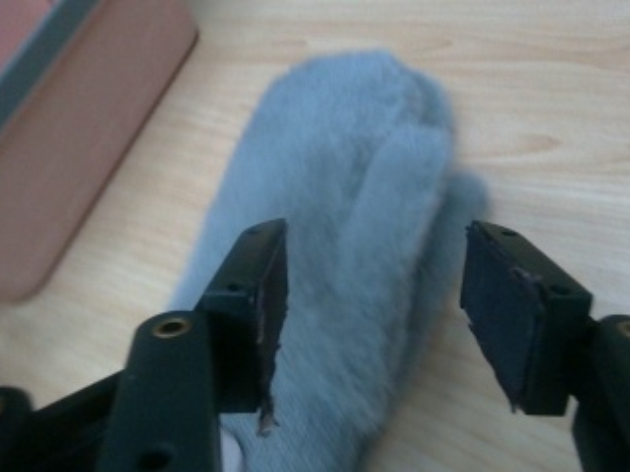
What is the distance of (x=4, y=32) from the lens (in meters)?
0.382

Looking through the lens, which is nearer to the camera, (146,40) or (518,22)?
(518,22)

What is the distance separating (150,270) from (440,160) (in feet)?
0.580

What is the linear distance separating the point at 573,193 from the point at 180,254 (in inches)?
8.07

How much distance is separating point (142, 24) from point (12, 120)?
0.353 ft

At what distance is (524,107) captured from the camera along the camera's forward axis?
214mm

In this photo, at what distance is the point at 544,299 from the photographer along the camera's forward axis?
0.222ft

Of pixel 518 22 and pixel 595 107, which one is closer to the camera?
pixel 595 107

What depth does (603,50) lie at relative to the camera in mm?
212

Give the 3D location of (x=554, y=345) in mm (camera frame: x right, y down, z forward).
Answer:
(39, 18, 68)

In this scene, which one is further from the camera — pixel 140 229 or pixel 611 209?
pixel 140 229

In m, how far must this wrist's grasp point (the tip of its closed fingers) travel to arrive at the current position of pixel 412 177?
0.054

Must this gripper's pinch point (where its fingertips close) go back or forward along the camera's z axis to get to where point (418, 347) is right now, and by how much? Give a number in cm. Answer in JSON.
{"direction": "forward", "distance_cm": 6.1}

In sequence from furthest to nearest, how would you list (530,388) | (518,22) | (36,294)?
1. (36,294)
2. (518,22)
3. (530,388)

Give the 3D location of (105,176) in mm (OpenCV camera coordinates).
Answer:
(-140, -40, 292)

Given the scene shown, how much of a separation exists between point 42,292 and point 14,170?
7.8cm

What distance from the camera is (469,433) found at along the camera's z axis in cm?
16.1

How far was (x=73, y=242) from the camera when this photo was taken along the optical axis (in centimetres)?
28.3

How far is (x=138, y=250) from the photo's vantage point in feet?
0.854

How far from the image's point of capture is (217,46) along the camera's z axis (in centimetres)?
32.6

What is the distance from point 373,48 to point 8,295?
0.881 ft

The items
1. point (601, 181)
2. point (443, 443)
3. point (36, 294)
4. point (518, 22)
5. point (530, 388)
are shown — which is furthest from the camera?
point (36, 294)

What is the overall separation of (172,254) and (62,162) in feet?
0.295

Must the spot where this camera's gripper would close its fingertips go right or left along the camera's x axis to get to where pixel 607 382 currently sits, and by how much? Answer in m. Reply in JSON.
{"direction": "right", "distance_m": 0.027}

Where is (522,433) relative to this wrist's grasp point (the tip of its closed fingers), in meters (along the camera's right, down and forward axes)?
(0.063, 0.067, 0.043)

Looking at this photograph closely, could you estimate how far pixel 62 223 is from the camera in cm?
27.3

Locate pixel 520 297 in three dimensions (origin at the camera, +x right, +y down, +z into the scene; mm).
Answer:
(36, 11, 73)
